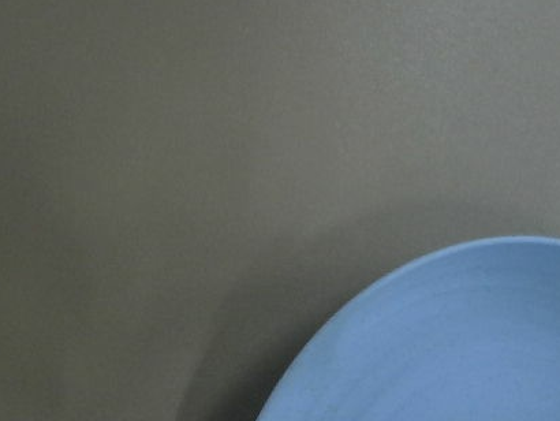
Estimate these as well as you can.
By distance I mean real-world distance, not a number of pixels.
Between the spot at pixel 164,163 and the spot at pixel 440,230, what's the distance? 0.108m
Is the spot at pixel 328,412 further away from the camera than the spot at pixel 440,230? nope
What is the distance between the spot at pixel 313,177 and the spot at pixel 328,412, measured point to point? 0.083m
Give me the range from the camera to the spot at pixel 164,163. 0.222m
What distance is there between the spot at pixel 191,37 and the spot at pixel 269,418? 0.135m
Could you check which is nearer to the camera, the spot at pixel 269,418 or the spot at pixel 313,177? the spot at pixel 269,418
